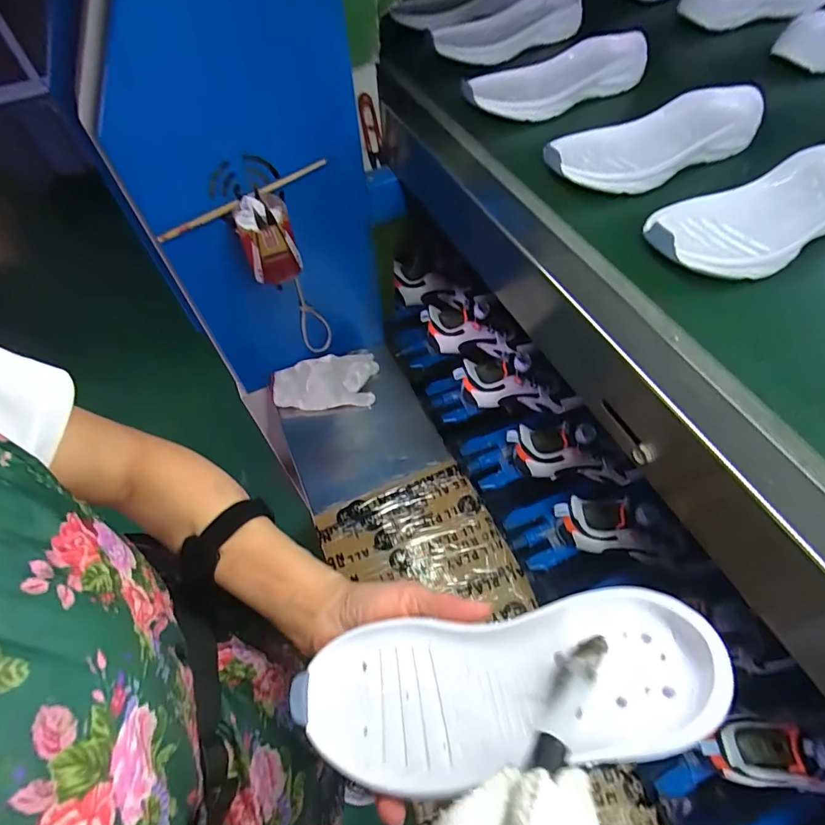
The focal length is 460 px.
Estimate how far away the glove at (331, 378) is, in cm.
80.3
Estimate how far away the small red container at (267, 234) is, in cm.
57.8
